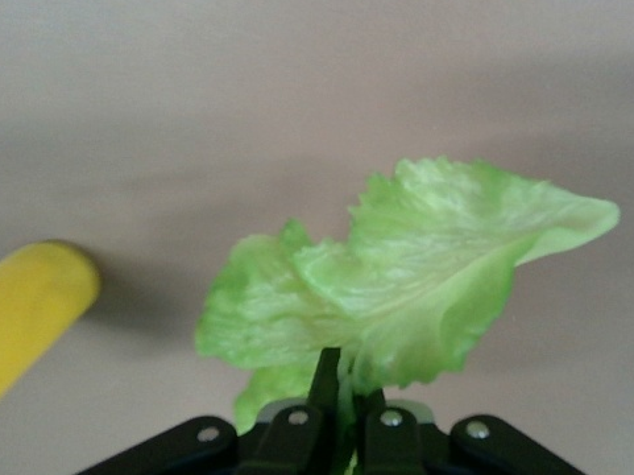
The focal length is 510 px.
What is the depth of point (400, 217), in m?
0.17
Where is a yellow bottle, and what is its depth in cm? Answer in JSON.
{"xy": [20, 304], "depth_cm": 23.2}
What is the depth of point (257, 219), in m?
0.28
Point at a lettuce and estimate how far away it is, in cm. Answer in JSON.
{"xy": [403, 294], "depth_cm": 16.1}
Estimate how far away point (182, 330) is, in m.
0.30
